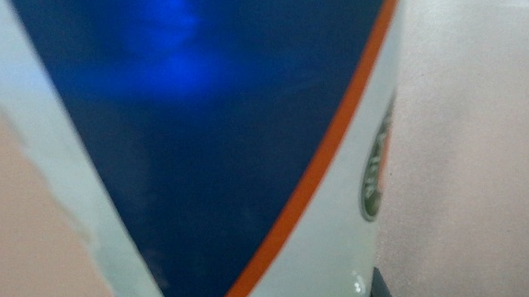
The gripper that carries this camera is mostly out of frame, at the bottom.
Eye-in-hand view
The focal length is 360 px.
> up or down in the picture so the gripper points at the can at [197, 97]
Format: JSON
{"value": "up"}
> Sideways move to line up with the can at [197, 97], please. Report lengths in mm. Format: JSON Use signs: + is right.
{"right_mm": -5}
